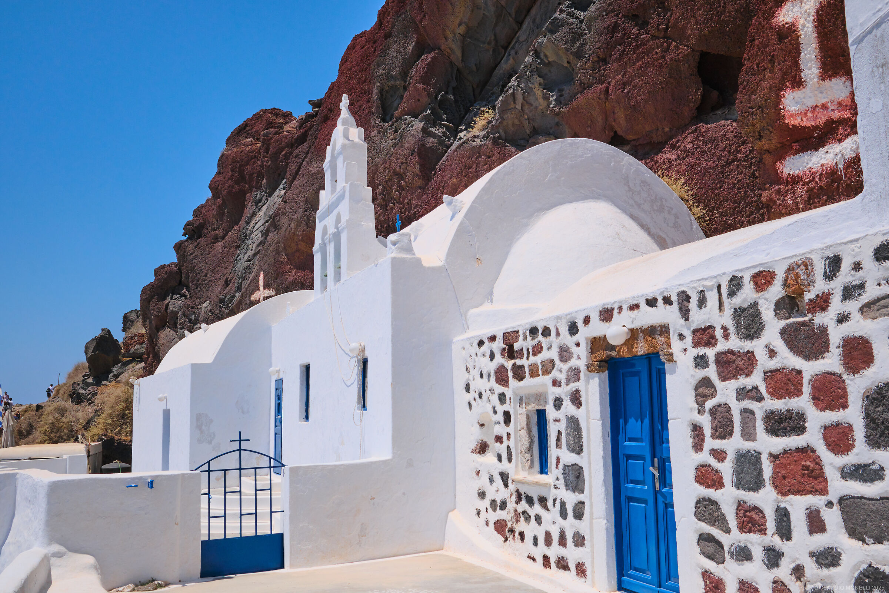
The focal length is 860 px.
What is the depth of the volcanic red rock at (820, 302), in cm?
515.5
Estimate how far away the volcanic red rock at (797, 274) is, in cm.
530.1
